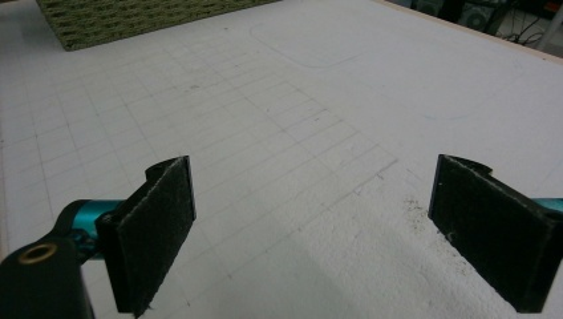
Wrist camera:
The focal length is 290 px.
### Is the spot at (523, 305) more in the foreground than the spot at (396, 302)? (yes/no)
yes

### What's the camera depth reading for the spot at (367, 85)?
around 0.285 metres

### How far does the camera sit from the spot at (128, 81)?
around 0.293 metres

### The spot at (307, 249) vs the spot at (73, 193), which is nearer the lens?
the spot at (307, 249)

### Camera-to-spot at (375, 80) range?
around 0.292 metres

